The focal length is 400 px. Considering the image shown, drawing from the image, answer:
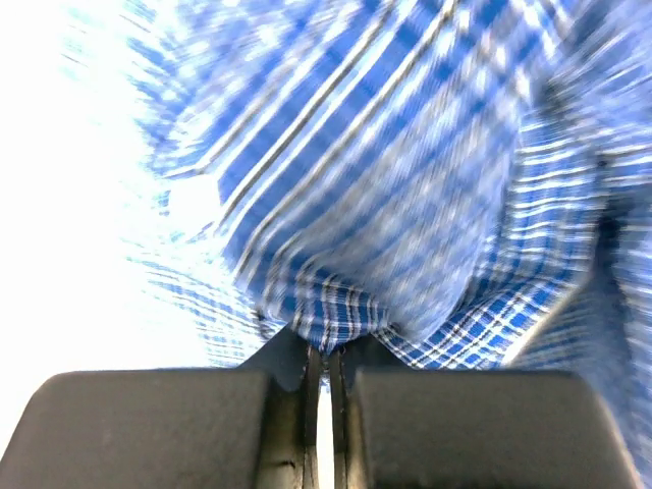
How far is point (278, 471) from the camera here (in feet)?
0.154

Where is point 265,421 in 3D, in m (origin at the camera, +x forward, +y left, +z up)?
(0.036, 0.006, -0.016)

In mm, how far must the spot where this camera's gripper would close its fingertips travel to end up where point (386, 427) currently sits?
118

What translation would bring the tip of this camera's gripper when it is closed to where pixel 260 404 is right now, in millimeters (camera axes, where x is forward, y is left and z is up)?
(-115, 4, 6)

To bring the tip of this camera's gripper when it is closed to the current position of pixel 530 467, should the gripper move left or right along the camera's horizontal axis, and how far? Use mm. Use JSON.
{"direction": "right", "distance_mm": 17}

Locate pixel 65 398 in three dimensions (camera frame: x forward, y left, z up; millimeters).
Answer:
(33, 22, -13)

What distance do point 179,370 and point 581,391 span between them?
3.5cm

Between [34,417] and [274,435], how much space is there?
0.022 m

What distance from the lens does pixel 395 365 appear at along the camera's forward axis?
0.079 meters

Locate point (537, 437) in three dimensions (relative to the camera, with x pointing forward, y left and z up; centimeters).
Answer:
(3.1, -1.6, -1.5)

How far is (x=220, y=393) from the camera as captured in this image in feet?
0.109

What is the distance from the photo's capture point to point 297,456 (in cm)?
6.0

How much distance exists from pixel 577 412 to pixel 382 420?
0.052 feet

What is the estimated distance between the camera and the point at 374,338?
97 millimetres

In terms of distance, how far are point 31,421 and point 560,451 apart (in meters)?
0.042

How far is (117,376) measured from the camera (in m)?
0.034

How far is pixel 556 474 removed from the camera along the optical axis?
0.096 ft

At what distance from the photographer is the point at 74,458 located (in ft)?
0.099

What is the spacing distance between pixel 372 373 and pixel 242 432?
0.012 meters

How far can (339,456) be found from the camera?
64mm
